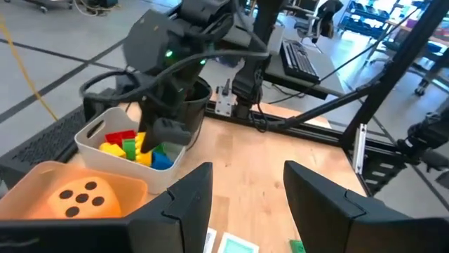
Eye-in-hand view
Assuming x increases rightward, does the orange die at 85,199 have a larger x-coordinate than the image's centre pixel?
No.
With 12 o'clock as straight ahead, which is closer to the direction of the orange die at 85,199 for a viewer at the camera looking where it looks: 3 o'clock or 9 o'clock?
9 o'clock.
